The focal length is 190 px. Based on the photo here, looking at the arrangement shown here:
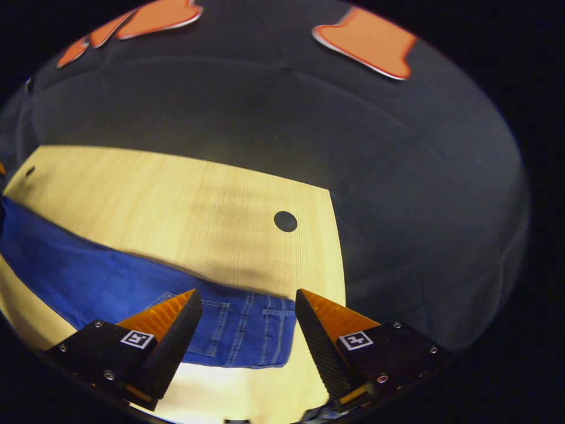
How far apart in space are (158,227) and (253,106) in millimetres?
287

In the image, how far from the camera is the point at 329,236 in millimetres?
399

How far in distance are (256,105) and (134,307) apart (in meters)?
0.407

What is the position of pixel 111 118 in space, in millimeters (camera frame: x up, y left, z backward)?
(260, 377, -246)

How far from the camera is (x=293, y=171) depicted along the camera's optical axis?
41.1 centimetres

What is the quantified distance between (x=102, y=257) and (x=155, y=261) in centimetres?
9.8

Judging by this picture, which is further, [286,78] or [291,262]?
[291,262]

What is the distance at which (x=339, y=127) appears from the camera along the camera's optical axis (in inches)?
11.55

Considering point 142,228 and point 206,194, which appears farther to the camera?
point 206,194

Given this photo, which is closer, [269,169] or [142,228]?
[142,228]

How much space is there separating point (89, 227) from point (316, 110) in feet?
1.523

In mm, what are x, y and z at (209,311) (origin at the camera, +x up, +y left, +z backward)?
(-161, 96, -219)

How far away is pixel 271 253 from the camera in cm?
32.2

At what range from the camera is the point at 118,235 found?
224 mm

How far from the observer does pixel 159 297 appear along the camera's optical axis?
19.9 centimetres

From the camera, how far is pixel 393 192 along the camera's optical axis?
37.1 centimetres

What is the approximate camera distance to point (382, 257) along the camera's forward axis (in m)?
0.456

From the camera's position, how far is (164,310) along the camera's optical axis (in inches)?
3.41

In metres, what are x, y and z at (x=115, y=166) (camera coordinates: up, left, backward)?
(0.125, 0.373, -0.292)

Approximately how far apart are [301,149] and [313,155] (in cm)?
2.8

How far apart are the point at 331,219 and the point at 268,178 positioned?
18.1 centimetres
